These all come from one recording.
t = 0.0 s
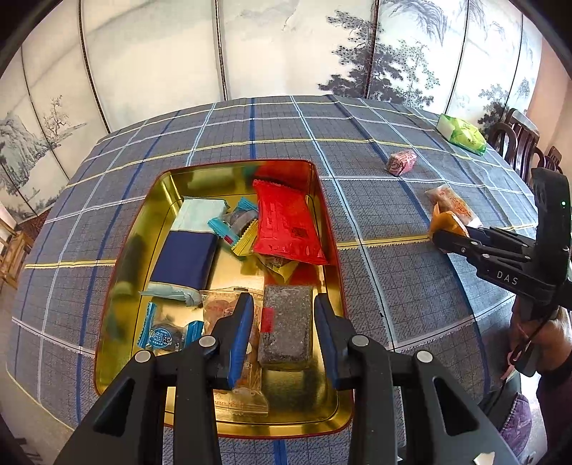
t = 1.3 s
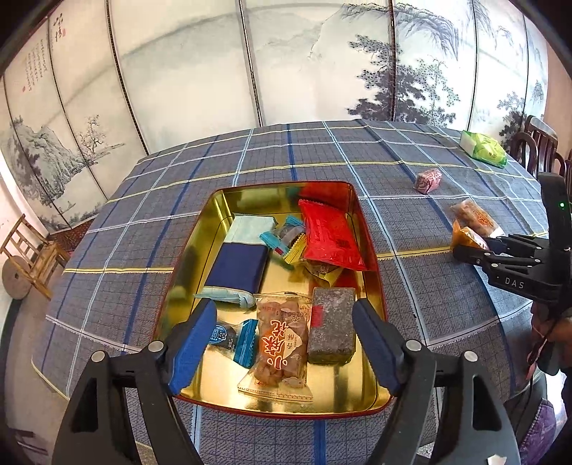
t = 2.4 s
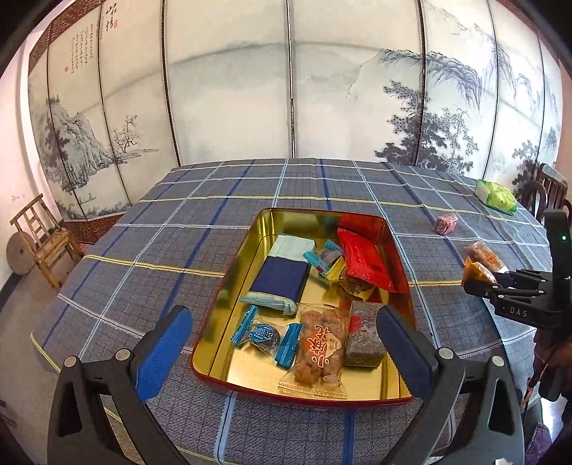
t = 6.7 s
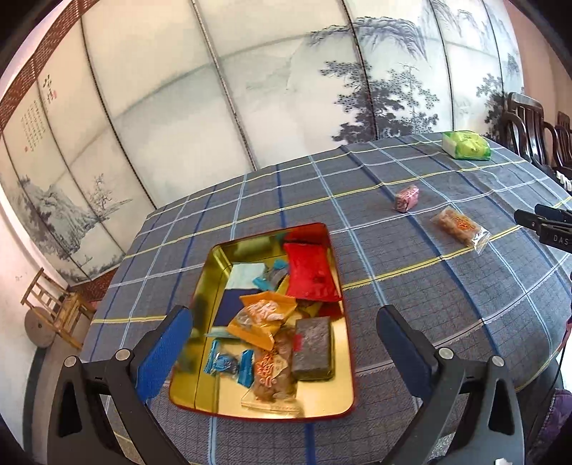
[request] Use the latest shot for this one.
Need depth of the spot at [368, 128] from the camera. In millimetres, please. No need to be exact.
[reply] 722mm
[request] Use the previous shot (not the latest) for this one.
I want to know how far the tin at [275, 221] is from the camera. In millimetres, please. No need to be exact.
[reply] 314mm
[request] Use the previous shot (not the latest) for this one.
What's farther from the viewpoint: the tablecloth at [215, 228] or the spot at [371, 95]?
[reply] the spot at [371, 95]
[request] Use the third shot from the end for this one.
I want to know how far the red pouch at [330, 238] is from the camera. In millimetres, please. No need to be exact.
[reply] 211mm
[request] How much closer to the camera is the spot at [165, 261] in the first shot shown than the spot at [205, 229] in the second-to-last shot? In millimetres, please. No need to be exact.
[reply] 178mm
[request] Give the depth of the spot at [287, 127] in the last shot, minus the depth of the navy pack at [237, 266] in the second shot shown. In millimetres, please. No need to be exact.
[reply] 501mm
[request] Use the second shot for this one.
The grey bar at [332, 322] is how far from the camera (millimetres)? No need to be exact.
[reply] 160mm
